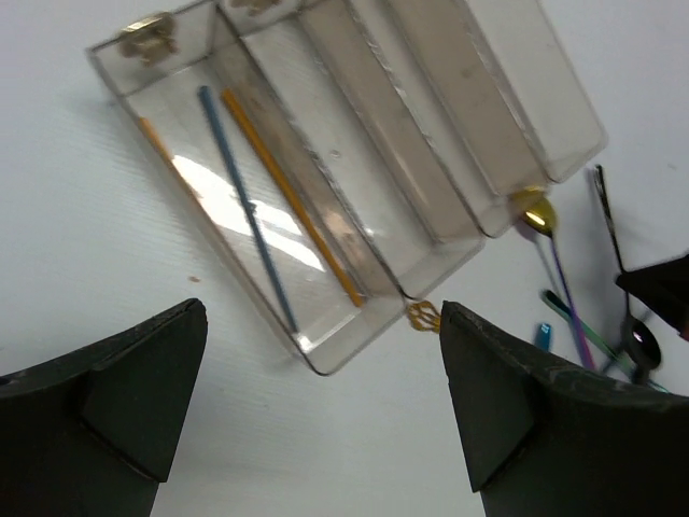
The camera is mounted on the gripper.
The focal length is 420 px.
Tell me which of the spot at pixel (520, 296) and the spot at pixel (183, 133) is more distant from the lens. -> The spot at pixel (520, 296).
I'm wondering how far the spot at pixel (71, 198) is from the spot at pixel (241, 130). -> 12.2 centimetres.
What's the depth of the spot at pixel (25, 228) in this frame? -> 26.2 centimetres.
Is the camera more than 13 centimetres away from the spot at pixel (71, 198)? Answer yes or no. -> Yes.
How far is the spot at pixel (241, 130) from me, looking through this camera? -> 30.9 centimetres.
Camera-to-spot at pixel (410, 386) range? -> 35.1 centimetres.
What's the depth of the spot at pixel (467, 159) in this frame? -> 38.0 centimetres.
